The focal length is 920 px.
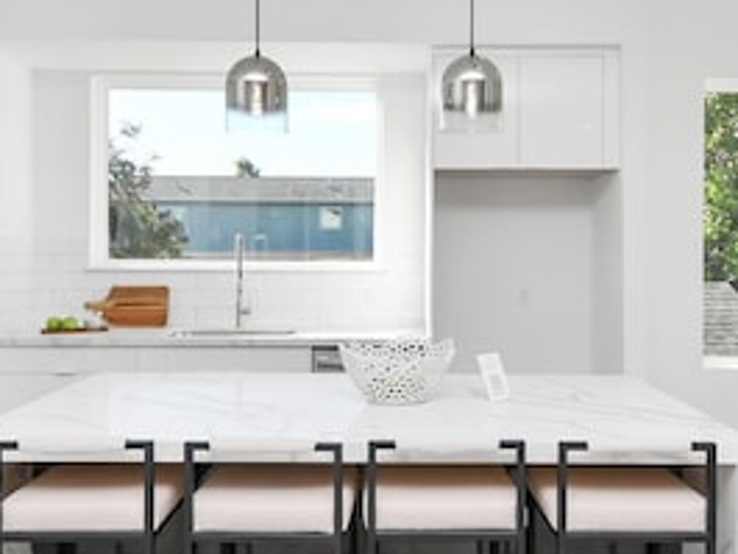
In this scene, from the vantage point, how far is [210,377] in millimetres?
3039

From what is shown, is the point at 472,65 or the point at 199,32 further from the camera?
the point at 199,32

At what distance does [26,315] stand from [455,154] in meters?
2.48

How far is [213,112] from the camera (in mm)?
5281

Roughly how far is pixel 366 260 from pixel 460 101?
2.63 meters

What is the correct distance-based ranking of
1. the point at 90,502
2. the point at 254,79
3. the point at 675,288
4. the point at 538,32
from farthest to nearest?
the point at 675,288, the point at 538,32, the point at 254,79, the point at 90,502

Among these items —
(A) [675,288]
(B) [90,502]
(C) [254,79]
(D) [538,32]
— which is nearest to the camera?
(B) [90,502]

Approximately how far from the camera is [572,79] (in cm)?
447

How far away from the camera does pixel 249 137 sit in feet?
17.2

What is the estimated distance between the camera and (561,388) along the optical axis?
286 centimetres

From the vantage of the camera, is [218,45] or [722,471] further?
[218,45]

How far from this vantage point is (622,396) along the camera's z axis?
2.70m

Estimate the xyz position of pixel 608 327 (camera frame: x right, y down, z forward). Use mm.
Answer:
(1231, 255, 4671)

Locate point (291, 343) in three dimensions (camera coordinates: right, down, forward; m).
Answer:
(-0.37, 0.32, 4.41)

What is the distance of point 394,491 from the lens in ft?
7.16

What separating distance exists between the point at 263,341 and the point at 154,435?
226 centimetres

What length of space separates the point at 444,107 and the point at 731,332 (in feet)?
11.1

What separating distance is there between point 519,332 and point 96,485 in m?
3.22

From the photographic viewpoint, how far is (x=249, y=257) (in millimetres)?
5235

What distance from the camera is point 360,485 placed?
90.1 inches

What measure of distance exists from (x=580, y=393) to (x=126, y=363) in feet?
8.16

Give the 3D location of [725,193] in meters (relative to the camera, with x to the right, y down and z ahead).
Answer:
(2.11, -0.50, 5.36)

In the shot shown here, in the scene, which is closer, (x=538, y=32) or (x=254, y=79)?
(x=254, y=79)
